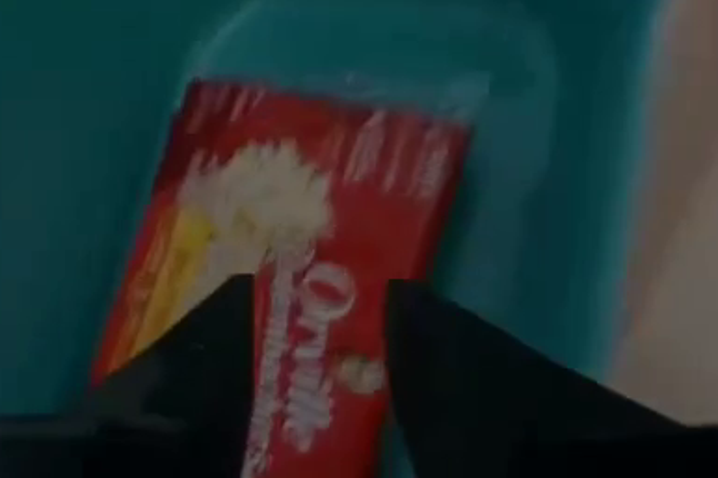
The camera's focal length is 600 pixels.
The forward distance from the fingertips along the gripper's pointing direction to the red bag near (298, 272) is 7 centimetres.
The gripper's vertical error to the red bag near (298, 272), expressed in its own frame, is 3 centimetres down.
